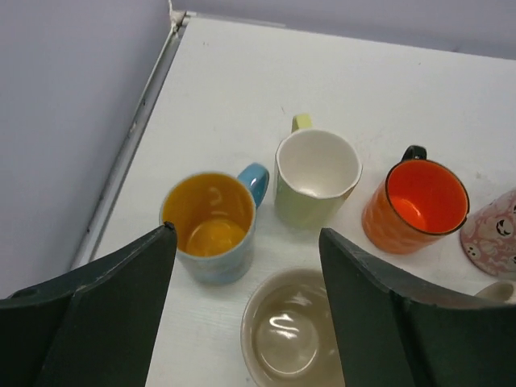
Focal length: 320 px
Checking alignment with the pink mug at (492, 234): does the arm go left or right?
[A] right [B] left
=> [A]
What is the depth gap between the gripper fingertips and the pink mug at (492, 234), along the approach direction only?
[A] 0.11 metres [B] 0.22 metres
=> [A]
